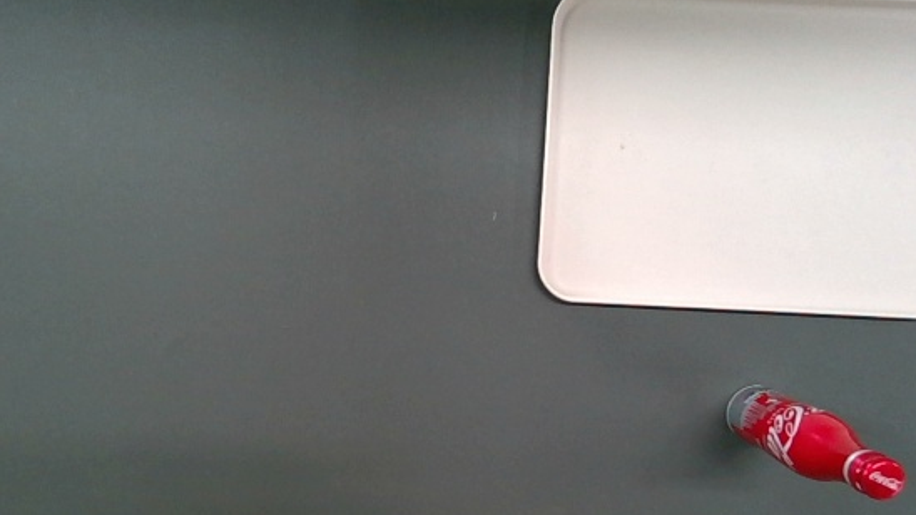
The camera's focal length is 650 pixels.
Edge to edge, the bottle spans 0.05 m.
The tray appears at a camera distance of 0.56 m.
